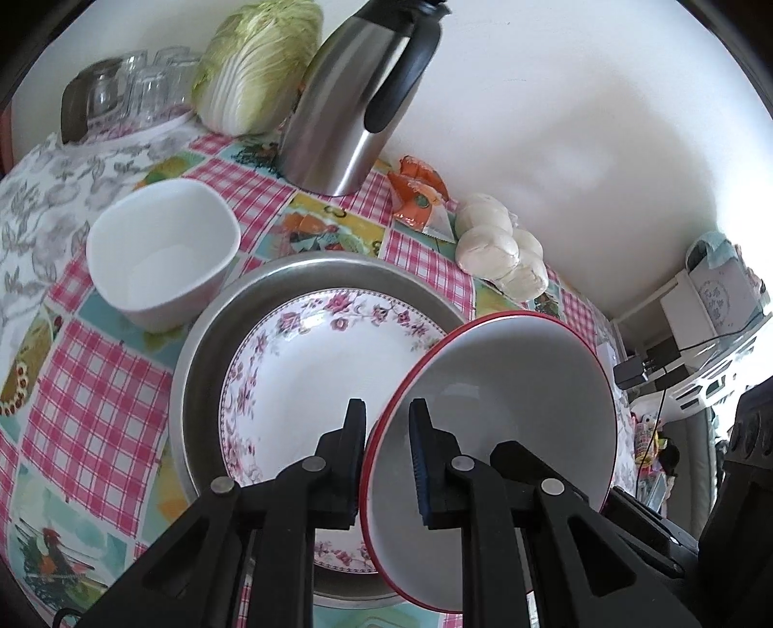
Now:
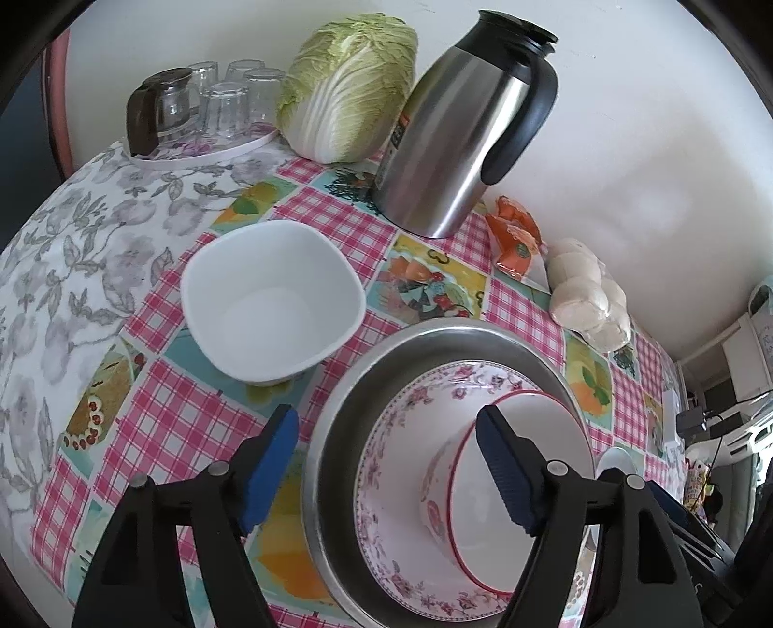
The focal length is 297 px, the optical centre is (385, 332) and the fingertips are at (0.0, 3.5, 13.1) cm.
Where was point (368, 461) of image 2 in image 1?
[236, 384]
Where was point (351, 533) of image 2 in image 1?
[218, 458]
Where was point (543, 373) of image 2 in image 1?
[434, 305]
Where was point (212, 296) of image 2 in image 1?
[115, 252]
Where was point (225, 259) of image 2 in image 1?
[125, 218]
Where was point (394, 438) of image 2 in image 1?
[268, 366]
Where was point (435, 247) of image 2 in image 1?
[333, 203]
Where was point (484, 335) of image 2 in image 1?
[363, 267]
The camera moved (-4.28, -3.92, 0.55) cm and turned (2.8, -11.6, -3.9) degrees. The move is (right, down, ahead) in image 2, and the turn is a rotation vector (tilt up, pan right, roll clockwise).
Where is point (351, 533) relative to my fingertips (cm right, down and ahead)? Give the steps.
In image 1: (218, 458)
Lens distortion: too large to triangulate
Estimated depth: about 12.4 cm
Right of the camera: about -1.7 cm
Down from the camera: about 10.1 cm
From the fingertips = (right, down, depth) - fingertips = (-1.7, 10.1, 12.4) - (0.0, 3.5, 13.1) = (-1.7, 6.6, -0.7) cm
Between the fingers? no
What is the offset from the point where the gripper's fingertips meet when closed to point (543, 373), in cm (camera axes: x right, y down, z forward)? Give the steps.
In image 1: (434, 305)
Lens distortion: too large to triangulate
Estimated depth: about 22.1 cm
Right of the camera: about 13.2 cm
Down from the camera: about 3.5 cm
From the fingertips = (right, down, depth) - fingertips = (13.2, 3.5, 22.1) - (0.0, 3.5, 13.1) = (13.2, 0.0, 9.0) cm
Between the fingers? no
